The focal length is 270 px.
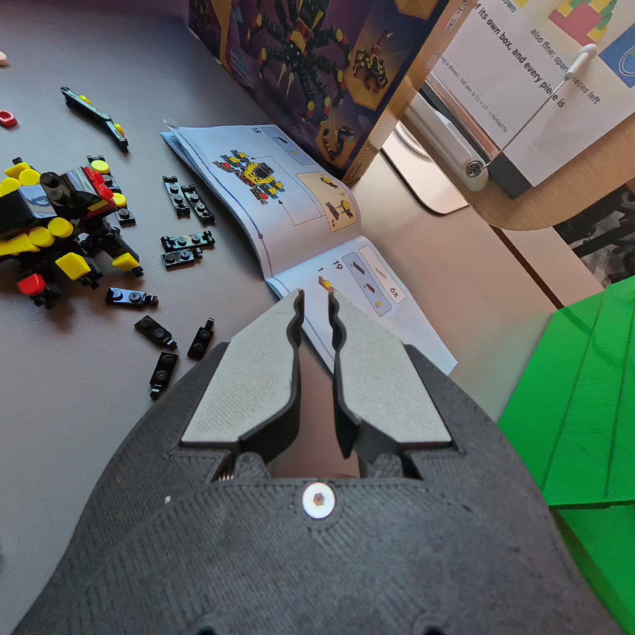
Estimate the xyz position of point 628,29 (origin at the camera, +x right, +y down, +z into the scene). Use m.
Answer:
(0.200, -0.185, 0.171)

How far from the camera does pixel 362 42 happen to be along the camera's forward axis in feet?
0.555

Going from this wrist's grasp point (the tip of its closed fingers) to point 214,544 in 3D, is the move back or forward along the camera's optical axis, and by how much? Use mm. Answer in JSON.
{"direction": "back", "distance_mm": 109}

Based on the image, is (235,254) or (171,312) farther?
(235,254)

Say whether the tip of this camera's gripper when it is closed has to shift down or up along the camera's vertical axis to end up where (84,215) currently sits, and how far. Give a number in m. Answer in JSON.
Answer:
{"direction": "up", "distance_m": 0.031}

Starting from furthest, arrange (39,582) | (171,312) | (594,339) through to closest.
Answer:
(594,339) → (171,312) → (39,582)

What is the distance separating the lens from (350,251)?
0.213 metres

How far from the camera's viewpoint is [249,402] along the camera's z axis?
2.88 inches

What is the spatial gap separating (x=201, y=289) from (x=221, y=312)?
0.017 metres

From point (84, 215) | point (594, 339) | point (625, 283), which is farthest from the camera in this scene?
point (625, 283)

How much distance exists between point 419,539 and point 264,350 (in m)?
0.065

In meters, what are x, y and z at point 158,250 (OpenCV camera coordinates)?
(-0.092, -0.039, 0.155)

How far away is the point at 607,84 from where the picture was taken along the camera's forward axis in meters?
0.181

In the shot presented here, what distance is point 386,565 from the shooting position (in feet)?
0.138

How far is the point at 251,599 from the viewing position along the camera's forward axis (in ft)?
0.128

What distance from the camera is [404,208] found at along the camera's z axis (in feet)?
0.908

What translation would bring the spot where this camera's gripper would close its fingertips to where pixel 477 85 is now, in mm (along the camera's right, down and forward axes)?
(125, -166, 54)

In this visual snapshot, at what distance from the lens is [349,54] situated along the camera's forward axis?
0.177 metres

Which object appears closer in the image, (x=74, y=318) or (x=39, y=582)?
(x=39, y=582)

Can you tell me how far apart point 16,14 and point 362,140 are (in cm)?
24.2

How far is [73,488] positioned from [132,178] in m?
0.166

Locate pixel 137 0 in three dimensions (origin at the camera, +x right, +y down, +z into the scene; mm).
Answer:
(-154, -272, 228)

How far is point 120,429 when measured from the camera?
0.385 feet

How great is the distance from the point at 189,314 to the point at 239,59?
0.762 ft

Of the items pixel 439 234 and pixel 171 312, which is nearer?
pixel 171 312

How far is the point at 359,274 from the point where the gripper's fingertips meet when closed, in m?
0.067

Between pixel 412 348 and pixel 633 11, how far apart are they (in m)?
0.274
